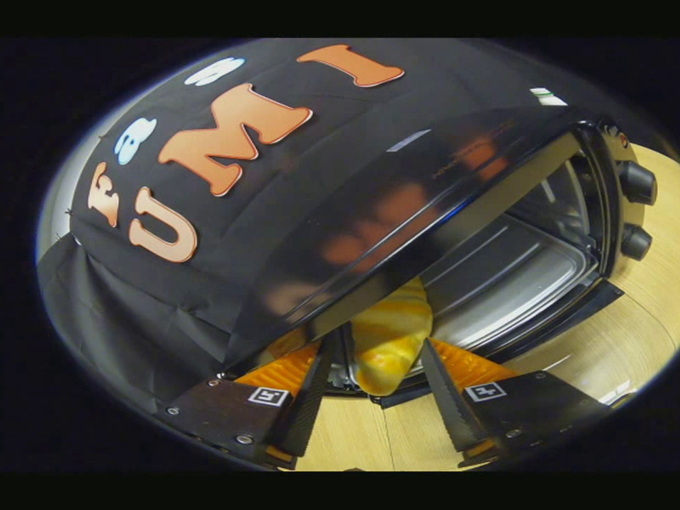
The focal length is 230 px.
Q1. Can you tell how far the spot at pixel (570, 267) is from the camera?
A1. Looks like 4.0 inches.

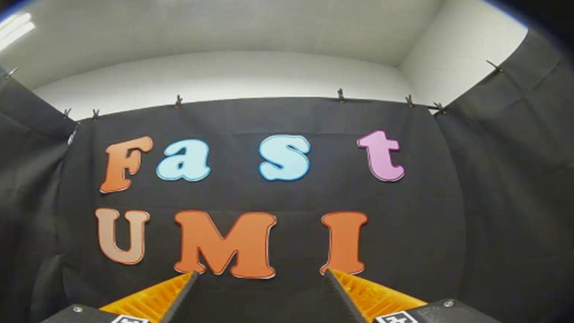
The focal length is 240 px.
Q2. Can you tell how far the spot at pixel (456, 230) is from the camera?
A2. Looks like 27.0 inches.

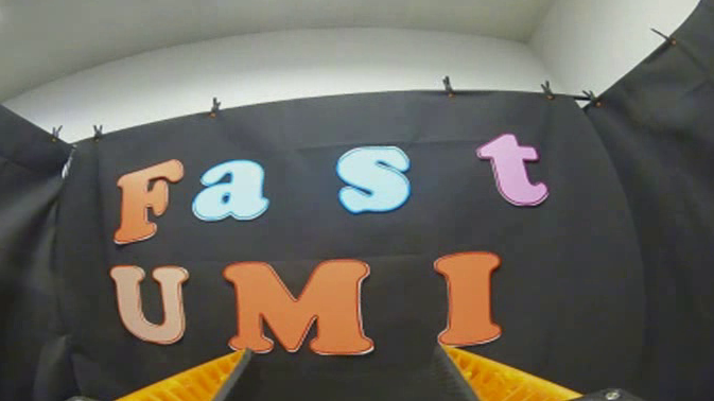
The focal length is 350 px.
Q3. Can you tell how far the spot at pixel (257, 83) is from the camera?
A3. Looks like 67.6 inches.

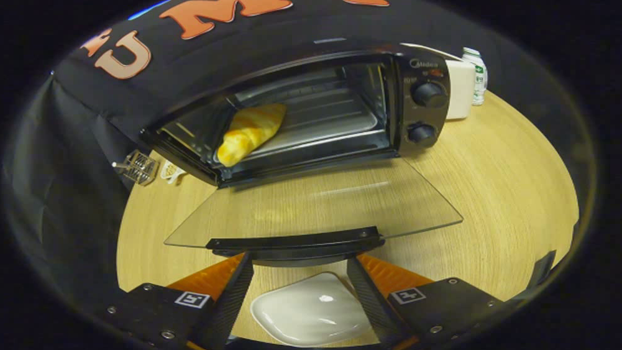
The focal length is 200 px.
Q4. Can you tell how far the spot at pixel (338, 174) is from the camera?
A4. Looks like 11.8 inches.

